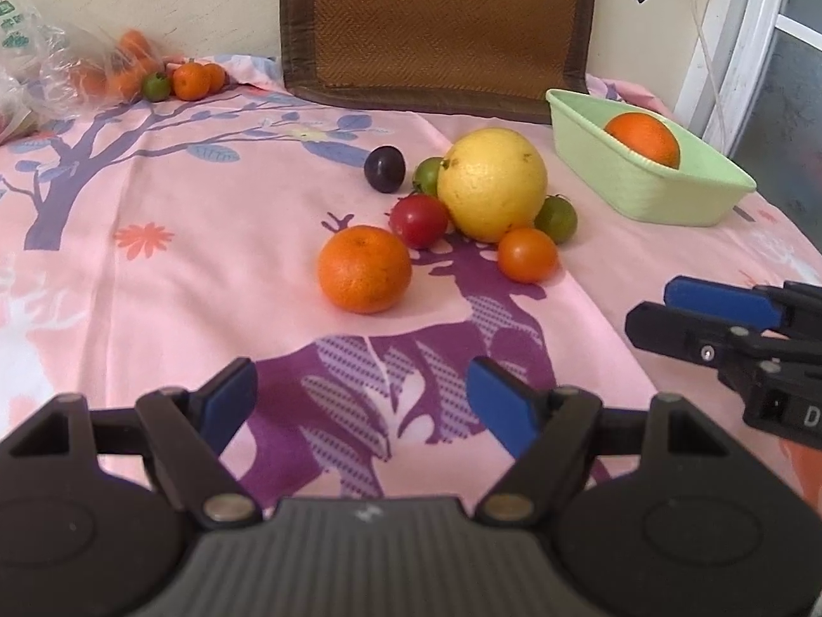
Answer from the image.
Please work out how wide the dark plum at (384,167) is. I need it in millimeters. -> 27
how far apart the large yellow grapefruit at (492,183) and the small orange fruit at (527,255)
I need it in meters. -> 0.04
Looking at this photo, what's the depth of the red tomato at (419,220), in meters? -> 0.24
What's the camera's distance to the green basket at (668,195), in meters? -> 0.30
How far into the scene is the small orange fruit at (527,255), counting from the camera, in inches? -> 9
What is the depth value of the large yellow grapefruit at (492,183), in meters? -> 0.23
